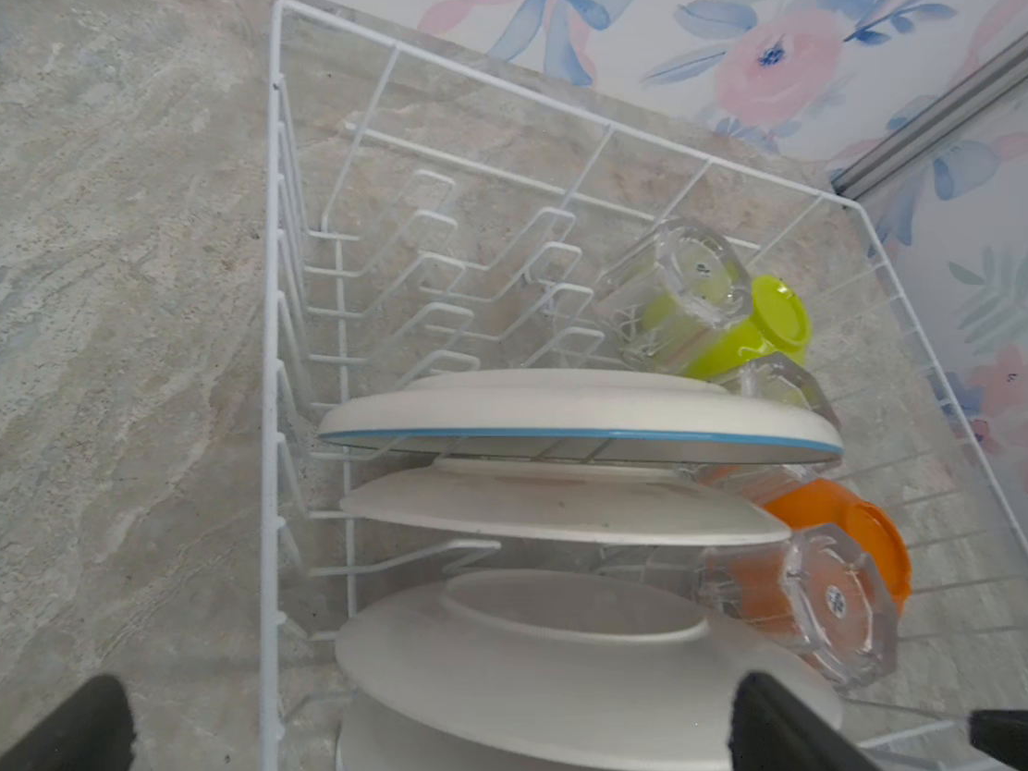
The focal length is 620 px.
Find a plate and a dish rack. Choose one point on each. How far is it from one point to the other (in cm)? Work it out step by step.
Plate: pixel (554, 666), depth: about 18.8 cm
Dish rack: pixel (456, 191), depth: about 45.9 cm
Difference in the image plane: about 20.0 cm
Depth difference = 45.9 - 18.8 = 27.1 cm
Total distance = sqrt(difference in the image plane^2 + depth difference^2) = sqrt(20.0^2 + 27.1^2) = 33.7 cm
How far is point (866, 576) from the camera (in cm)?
29.3
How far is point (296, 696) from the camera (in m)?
0.274
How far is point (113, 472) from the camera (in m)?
0.280
